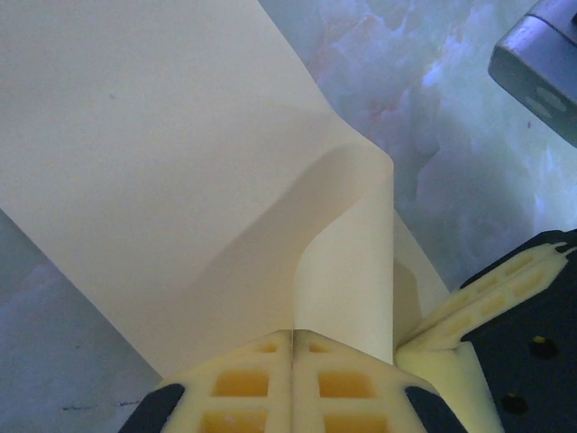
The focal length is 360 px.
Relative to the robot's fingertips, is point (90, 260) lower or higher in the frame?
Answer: higher
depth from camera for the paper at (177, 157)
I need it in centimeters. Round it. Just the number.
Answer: 10
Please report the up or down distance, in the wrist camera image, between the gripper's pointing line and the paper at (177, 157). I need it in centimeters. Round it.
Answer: 4 up
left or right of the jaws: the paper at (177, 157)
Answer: left
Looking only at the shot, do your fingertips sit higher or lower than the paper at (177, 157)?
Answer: lower
